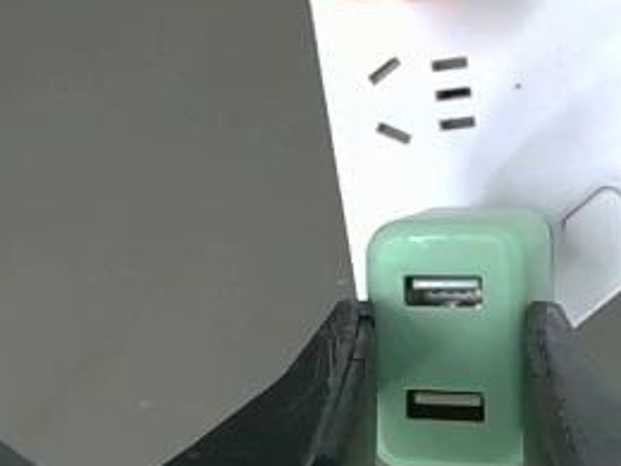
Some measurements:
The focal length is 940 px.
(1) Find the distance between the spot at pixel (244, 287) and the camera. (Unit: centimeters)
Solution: ~25 cm
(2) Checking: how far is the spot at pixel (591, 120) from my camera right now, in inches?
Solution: ~7 in
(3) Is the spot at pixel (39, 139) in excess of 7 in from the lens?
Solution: yes
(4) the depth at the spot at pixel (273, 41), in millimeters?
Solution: ~232 mm
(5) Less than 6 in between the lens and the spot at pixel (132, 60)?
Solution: no
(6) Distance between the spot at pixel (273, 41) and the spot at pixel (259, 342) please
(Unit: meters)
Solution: ~0.08 m
